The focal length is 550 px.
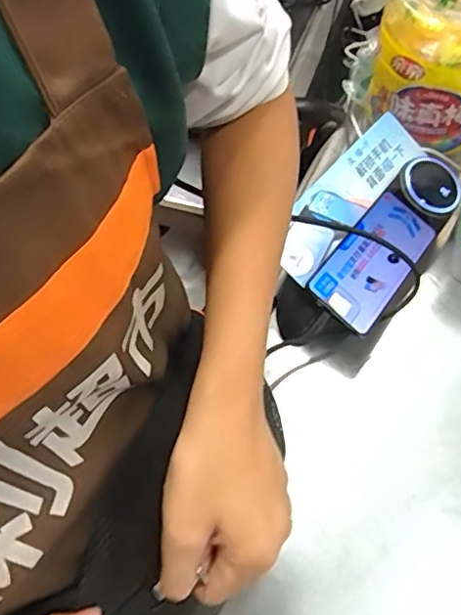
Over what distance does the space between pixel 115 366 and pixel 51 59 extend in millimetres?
147

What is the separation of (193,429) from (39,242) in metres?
0.14

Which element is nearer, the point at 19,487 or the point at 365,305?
the point at 19,487

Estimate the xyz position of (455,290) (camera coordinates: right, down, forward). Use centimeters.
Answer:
(24.4, -1.9, 57.5)

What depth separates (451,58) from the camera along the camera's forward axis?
503 mm

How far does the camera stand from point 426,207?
22.04 inches

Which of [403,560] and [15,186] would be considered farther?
[403,560]

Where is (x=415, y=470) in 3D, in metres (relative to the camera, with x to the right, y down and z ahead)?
(0.163, 0.140, 0.491)

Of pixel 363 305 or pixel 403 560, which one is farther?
pixel 363 305

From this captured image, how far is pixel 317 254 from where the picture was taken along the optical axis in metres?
0.53

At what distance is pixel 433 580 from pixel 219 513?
9.86 inches

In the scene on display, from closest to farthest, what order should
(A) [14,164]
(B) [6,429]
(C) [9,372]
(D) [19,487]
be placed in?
(A) [14,164], (C) [9,372], (B) [6,429], (D) [19,487]

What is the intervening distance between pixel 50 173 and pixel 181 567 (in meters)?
0.21

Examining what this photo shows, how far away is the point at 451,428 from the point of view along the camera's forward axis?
50.3 centimetres

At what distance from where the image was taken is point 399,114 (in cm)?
57.9

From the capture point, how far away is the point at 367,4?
1.830 ft

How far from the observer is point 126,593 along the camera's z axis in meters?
0.35

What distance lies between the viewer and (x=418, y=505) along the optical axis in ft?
1.56

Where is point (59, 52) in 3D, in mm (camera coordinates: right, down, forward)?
(-61, -91, 192)

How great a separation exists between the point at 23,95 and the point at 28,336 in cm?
9.2

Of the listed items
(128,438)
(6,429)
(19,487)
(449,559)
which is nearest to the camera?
(6,429)

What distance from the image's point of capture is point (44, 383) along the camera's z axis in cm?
25.1
